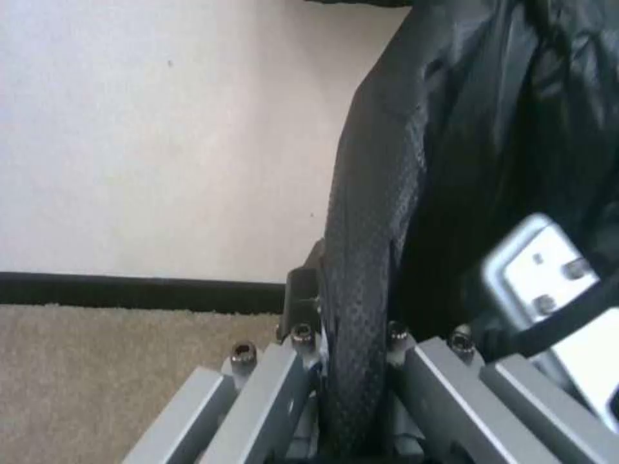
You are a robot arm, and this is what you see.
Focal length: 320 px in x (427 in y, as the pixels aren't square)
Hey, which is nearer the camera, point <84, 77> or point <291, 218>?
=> Point <84, 77>.
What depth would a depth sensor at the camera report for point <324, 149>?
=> 17.7 inches.
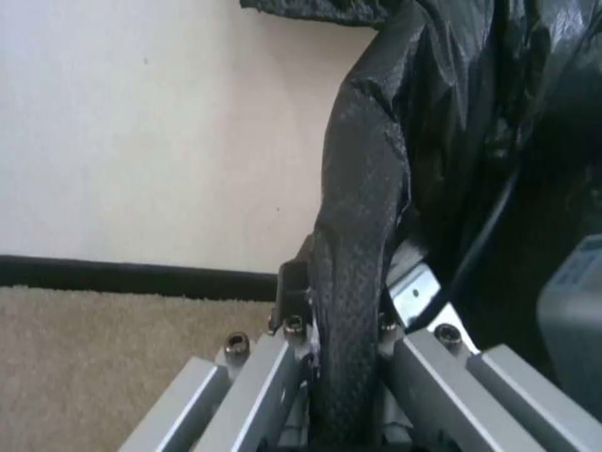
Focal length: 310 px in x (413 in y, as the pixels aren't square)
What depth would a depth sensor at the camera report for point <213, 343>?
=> 21.3 inches.
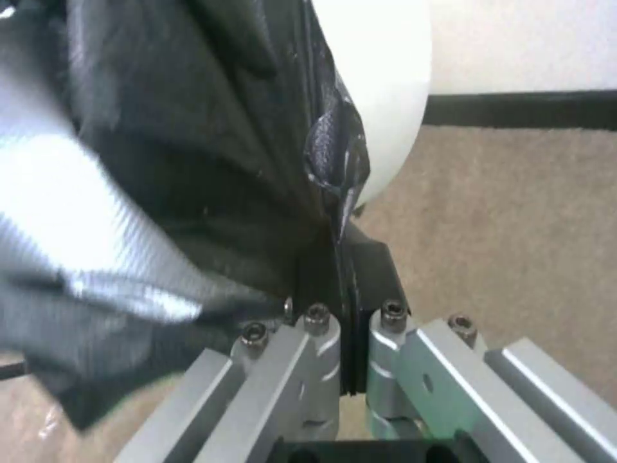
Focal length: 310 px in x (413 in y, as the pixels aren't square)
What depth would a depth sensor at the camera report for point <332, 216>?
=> 5.3 inches.
